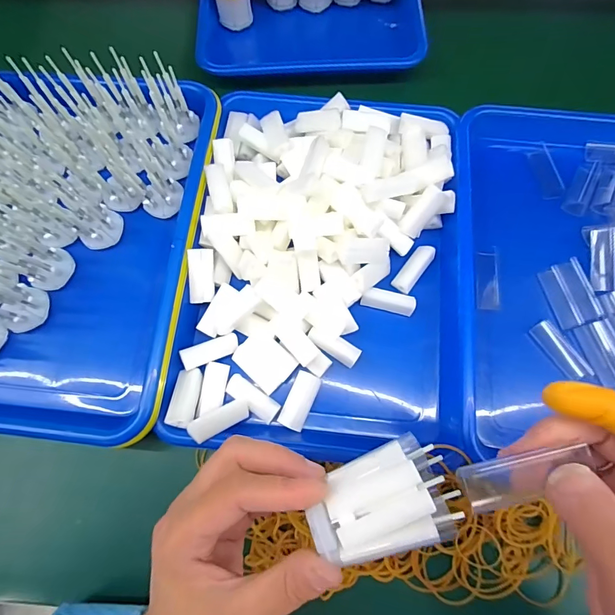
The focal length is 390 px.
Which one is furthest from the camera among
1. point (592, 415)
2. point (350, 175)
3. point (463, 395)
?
point (350, 175)

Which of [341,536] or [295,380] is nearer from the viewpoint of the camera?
[341,536]

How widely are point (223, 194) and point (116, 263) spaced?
114 millimetres

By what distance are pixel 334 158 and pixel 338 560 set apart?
297mm

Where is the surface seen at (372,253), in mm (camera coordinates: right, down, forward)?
(55, -46, 328)

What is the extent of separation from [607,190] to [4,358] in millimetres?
557

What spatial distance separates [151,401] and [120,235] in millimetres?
158

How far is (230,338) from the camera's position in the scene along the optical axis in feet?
1.059

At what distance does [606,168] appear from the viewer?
14.55 inches

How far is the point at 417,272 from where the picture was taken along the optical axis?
34.2 cm

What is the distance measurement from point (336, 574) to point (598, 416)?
131 millimetres

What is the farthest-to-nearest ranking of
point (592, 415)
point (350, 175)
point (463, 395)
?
point (350, 175), point (463, 395), point (592, 415)

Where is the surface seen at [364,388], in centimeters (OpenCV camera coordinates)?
(4.8, 6.9, 32.6)

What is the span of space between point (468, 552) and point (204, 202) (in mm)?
352

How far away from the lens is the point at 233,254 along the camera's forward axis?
332 mm

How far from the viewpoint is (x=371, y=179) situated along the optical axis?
1.111 ft

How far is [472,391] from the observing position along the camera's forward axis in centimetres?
29.6

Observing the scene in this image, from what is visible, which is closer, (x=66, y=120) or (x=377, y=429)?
(x=377, y=429)

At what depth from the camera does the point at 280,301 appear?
0.310 metres

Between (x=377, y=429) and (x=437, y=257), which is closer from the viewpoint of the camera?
(x=377, y=429)

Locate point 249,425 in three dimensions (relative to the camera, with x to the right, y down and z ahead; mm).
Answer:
(-46, 93, 307)

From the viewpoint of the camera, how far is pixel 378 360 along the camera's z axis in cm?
33.4

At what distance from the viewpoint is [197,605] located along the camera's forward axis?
17.9cm
